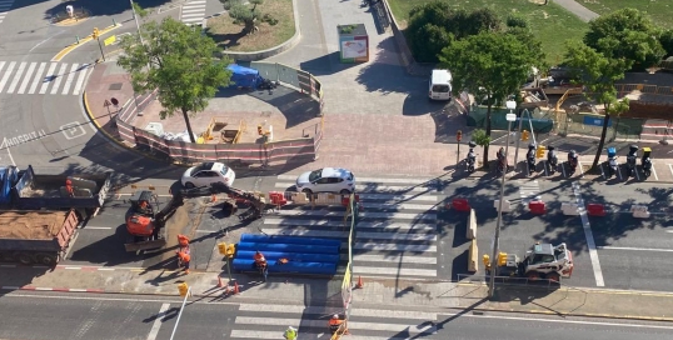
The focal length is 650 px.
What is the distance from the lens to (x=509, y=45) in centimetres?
4231

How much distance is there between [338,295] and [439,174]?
1396 centimetres

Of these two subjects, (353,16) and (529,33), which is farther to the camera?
(353,16)

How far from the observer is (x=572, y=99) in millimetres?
54599

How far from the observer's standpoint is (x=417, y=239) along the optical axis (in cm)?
4079

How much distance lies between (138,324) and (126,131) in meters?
20.9

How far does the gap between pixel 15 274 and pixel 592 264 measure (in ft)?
115

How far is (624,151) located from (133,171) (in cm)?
3708

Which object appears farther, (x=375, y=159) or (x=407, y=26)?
(x=407, y=26)

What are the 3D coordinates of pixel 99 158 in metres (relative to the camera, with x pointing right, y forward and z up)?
(-18.20, 50.70, 0.89)

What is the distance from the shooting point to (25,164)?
5039 cm

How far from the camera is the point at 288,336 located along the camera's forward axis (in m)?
33.0

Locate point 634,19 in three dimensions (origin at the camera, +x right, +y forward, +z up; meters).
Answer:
(24.14, 51.79, 12.19)

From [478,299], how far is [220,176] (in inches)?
779

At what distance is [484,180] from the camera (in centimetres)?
4564

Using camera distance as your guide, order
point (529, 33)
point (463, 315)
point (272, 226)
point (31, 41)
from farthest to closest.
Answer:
point (31, 41) → point (529, 33) → point (272, 226) → point (463, 315)

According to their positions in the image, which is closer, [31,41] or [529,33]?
[529,33]

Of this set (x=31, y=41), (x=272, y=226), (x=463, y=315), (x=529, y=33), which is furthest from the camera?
(x=31, y=41)

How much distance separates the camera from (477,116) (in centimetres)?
5098

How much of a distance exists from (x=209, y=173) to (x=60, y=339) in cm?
1466

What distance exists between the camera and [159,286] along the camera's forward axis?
3863cm

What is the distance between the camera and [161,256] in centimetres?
4087

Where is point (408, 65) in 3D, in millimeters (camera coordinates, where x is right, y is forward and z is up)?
(6756, 60644, 9751)
